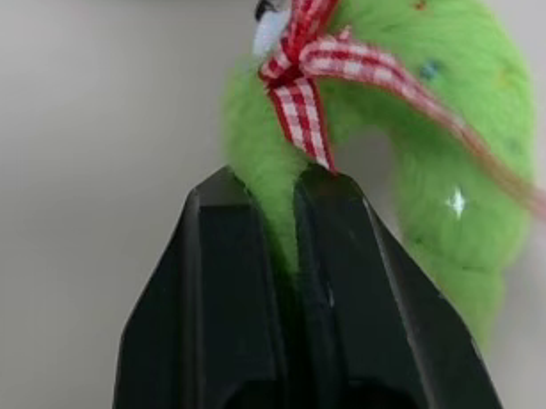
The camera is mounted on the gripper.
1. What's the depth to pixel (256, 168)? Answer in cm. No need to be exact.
Around 9 cm.
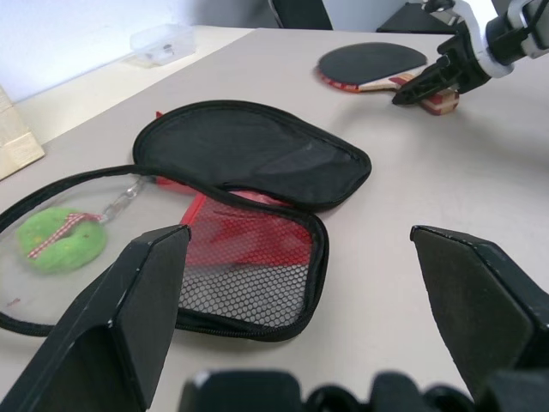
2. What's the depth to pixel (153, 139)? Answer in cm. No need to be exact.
Around 39 cm.
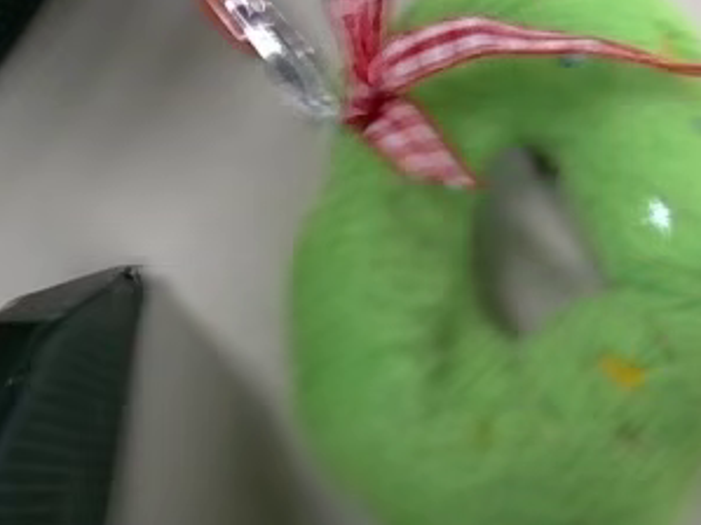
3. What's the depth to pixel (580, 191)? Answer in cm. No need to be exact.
Around 10 cm.
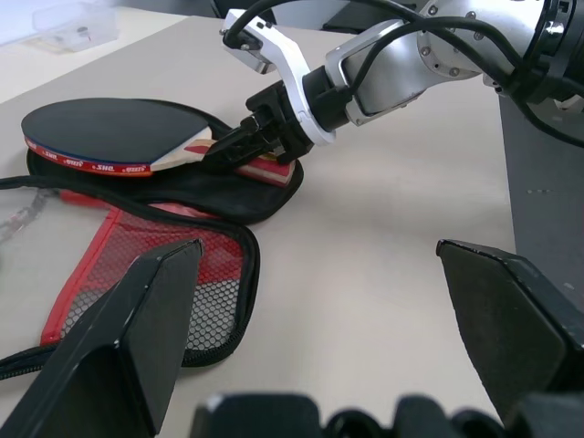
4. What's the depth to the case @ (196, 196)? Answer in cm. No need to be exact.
Around 29 cm.
